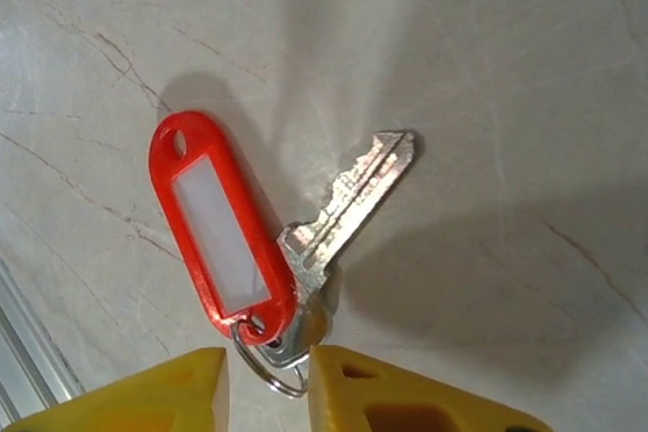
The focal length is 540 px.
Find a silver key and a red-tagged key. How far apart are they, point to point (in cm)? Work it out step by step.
Silver key: at (311, 245), depth ≈ 9.6 cm
Red-tagged key: at (239, 269), depth ≈ 10.4 cm
Offset in the image plane ≈ 1.4 cm
Depth offset = 10.4 − 9.6 = 0.8 cm
Straight-line distance = √(offset in the image plane² + depth offset²) = √(1.4² + 0.8²) = 1.6 cm
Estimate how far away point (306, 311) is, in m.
0.098
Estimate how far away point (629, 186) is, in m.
0.066
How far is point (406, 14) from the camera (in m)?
0.078
